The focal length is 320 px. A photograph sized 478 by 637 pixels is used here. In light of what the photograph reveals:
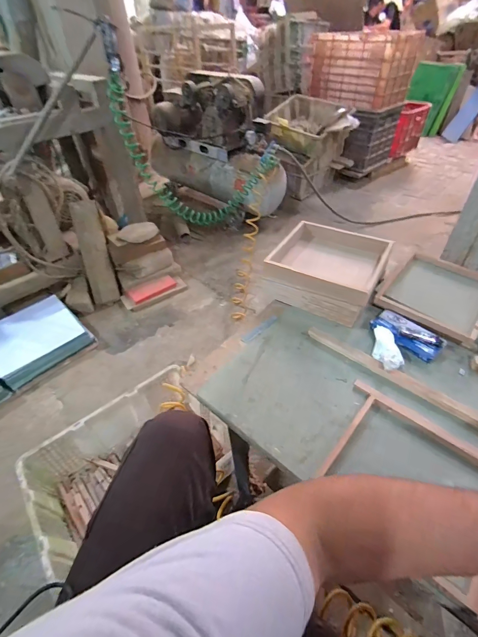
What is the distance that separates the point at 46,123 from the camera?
111.5 cm

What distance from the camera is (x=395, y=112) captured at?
231.8cm

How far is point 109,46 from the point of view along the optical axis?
1.137 meters

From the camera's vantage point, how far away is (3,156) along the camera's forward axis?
3.633 feet

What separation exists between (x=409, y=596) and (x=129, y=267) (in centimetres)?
146.7

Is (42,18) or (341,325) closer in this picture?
(341,325)

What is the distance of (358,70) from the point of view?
212.4 centimetres

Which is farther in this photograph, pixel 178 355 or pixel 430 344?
pixel 178 355

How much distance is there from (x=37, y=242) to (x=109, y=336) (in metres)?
0.560

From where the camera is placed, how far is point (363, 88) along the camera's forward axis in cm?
218.1

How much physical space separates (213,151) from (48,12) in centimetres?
91.2

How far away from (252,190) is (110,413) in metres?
1.300

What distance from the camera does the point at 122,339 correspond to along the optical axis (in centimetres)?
135.2

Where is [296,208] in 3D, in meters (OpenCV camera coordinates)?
(0.390, -0.747, 2.172)

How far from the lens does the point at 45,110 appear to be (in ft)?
3.628

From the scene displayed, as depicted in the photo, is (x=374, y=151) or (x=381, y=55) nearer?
(x=381, y=55)

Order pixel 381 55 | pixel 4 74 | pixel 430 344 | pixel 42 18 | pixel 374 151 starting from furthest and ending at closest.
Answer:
pixel 374 151 > pixel 381 55 > pixel 42 18 > pixel 4 74 > pixel 430 344

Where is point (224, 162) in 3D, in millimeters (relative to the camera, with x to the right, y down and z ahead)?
(-84, -909, 1863)

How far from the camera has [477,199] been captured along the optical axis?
1.039 m

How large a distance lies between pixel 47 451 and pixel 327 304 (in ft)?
2.657

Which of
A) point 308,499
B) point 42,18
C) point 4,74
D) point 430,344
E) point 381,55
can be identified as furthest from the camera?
point 381,55

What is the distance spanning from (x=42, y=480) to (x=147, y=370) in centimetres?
46.0

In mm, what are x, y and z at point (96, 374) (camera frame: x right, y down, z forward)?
(-536, 211, 1204)
